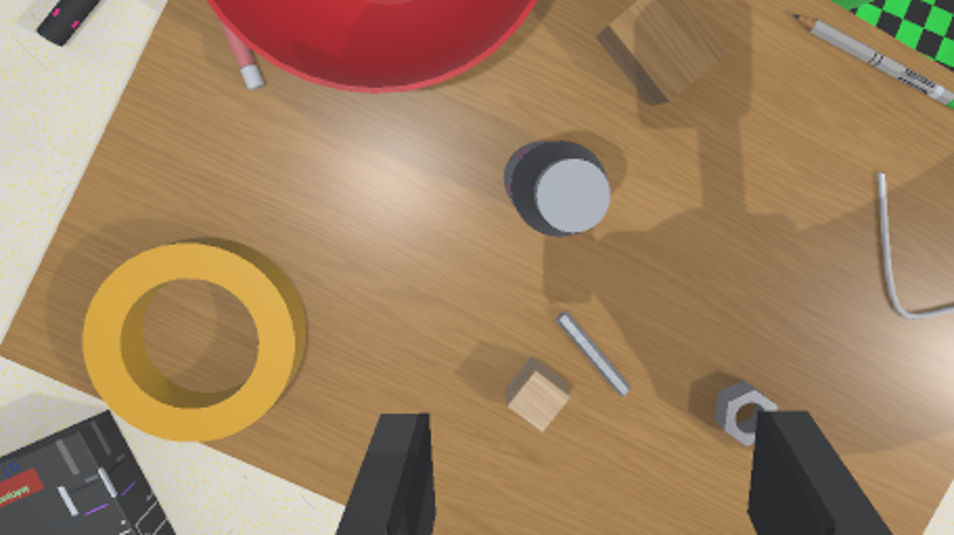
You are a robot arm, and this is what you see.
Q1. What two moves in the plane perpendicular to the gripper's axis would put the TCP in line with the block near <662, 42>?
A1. Right 0.061 metres, then up 0.063 metres

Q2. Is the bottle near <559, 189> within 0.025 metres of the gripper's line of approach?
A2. Yep

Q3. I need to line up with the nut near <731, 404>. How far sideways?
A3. Right 0.114 metres

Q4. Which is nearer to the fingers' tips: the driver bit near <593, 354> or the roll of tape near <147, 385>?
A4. The driver bit

